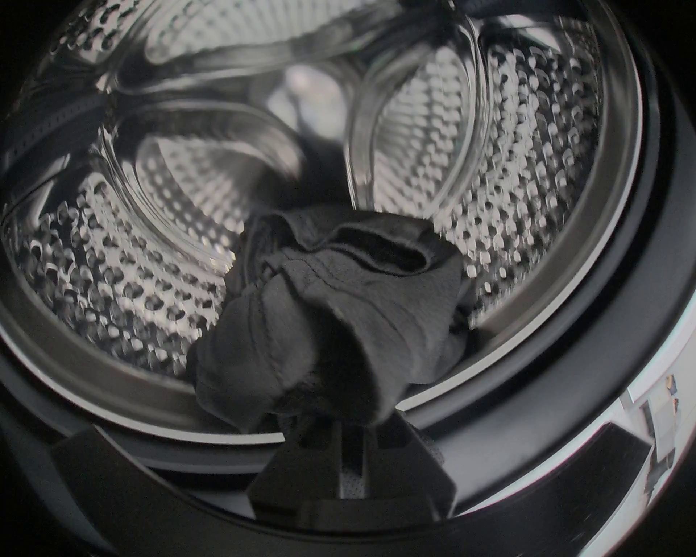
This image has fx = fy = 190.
The camera depth at the spot at (210, 232) is 22.2 centimeters.
The spot at (376, 118) is at a depth of 15.7 centimeters.
Relative to the spot at (377, 121), the spot at (254, 199) is further back by 4.5 centimeters.
